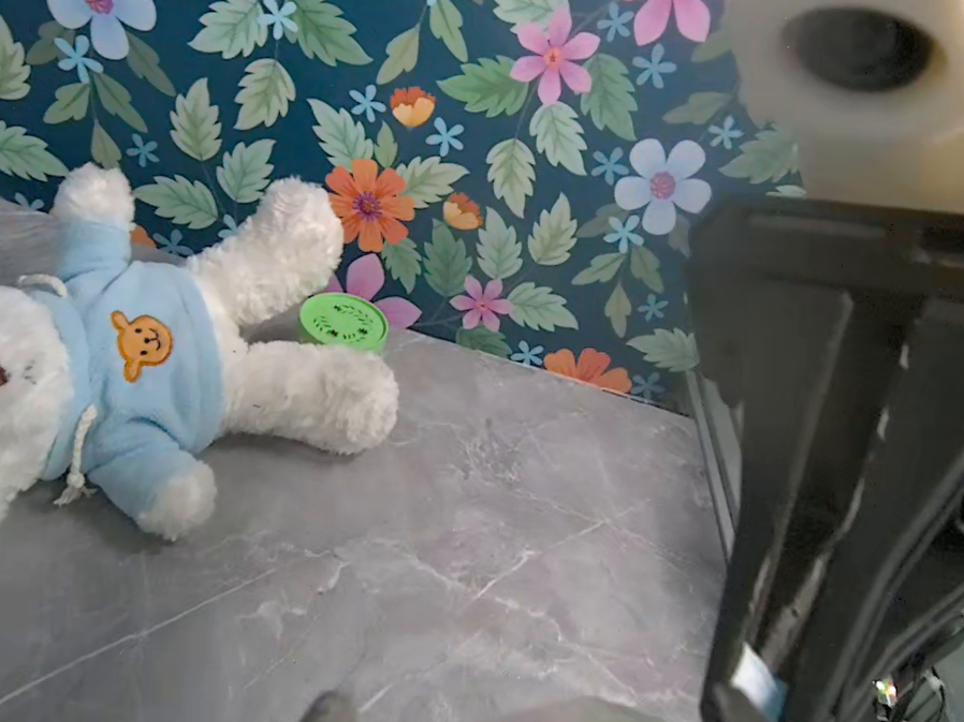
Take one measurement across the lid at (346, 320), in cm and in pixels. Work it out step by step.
True size: about 6.6 cm
Endpoints: (300, 314), (387, 326)
Apparent size = sqrt((387 - 300)^2 + (326 - 314)^2) = 88 px
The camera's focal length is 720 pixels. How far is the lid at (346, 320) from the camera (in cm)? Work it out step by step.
Depth = focal length * true size / apparent size = 720 * 6.6 / 88 = 54.0 cm
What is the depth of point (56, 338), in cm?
39.0
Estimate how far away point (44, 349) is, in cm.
37.9
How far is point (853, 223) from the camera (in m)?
0.149
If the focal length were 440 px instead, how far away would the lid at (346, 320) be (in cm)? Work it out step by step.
Depth = focal length * true size / apparent size = 440 * 6.6 / 88 = 33.0 cm
